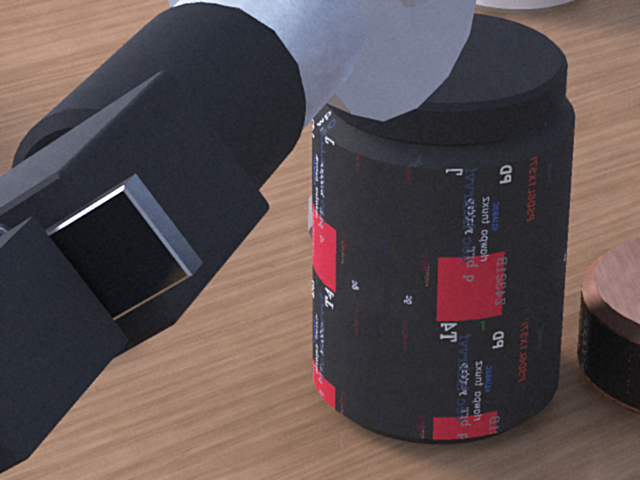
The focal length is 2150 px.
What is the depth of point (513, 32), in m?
0.707
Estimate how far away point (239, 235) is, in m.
0.438
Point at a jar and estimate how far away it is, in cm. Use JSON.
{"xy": [446, 246], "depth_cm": 67.5}
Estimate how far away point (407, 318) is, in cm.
68.9
